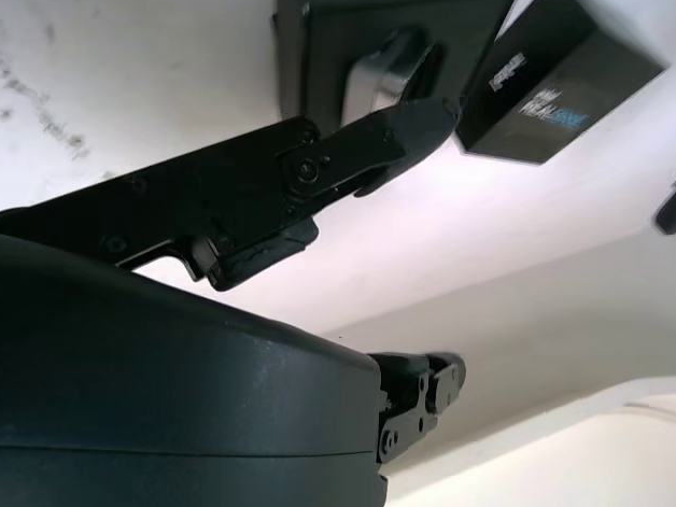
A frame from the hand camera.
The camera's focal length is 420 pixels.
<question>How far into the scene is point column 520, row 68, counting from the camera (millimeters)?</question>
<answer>220 millimeters</answer>
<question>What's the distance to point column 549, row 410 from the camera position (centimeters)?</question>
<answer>76.5 centimeters</answer>
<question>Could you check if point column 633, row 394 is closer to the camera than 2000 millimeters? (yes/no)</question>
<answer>Yes</answer>
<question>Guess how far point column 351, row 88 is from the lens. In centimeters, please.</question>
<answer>17.0 centimeters</answer>
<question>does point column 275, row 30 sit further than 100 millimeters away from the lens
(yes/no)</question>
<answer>Yes</answer>
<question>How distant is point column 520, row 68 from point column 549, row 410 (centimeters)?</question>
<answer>73.1 centimeters</answer>
